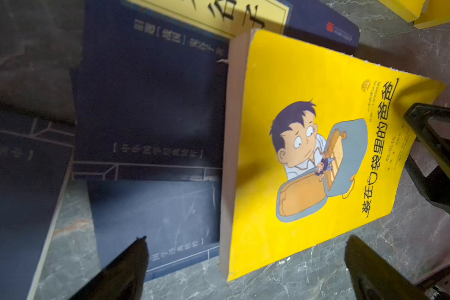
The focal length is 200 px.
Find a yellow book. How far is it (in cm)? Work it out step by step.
Position in the image: (319, 136)
Opposite edges: (279, 259), (340, 53)
Size in pixels = sqrt((340 - 279)^2 + (259 - 53)^2) = 215 px
Physical size ≈ 14.4 cm
Depth = focal length * physical size / size in pixels = 200 * 14.4 / 215 = 13.4 cm
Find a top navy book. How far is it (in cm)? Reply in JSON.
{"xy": [166, 11], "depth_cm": 10.3}
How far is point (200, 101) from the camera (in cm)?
12.2
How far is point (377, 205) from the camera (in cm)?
20.8
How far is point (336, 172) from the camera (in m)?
0.162
